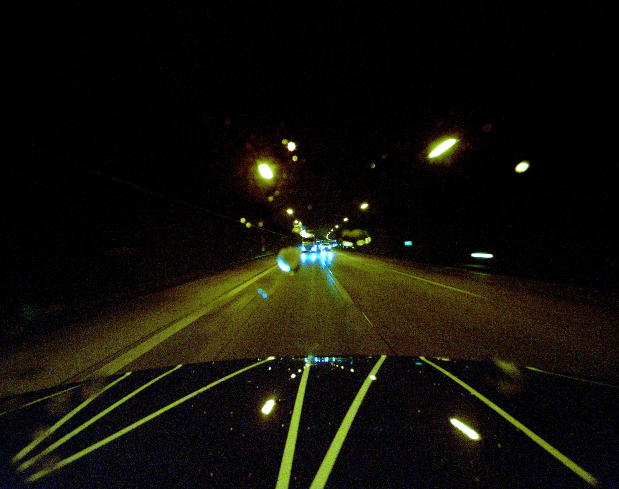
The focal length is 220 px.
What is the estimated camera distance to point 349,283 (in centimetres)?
915

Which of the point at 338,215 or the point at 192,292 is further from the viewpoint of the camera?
the point at 338,215

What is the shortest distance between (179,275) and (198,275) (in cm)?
122

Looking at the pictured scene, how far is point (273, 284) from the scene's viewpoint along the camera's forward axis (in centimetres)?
908

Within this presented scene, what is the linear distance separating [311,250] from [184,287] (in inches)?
1361

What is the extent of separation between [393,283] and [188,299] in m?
7.78

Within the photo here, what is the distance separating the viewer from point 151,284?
8638 millimetres

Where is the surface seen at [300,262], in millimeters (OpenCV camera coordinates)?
(-926, 1418, 20025)

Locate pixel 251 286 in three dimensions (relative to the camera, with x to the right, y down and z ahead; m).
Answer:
(-2.38, 1.61, 8.80)

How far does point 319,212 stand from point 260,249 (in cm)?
875

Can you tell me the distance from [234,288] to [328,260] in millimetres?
14771

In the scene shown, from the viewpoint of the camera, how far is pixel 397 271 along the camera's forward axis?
514 inches

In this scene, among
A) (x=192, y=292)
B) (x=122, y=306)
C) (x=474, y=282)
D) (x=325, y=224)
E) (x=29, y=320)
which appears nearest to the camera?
(x=29, y=320)

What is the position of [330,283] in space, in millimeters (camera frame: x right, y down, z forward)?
(867, 1561, 9375)

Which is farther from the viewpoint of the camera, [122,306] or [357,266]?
[357,266]

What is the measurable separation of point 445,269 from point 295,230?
129 feet

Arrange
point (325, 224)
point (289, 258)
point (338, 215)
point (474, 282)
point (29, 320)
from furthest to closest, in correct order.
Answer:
1. point (325, 224)
2. point (338, 215)
3. point (289, 258)
4. point (474, 282)
5. point (29, 320)

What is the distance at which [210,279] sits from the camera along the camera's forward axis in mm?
10971

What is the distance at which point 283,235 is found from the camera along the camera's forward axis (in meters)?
46.2

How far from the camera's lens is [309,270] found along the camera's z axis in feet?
47.0

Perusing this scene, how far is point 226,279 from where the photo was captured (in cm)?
1078

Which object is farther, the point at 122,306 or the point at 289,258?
the point at 289,258

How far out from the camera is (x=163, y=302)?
6.66 meters
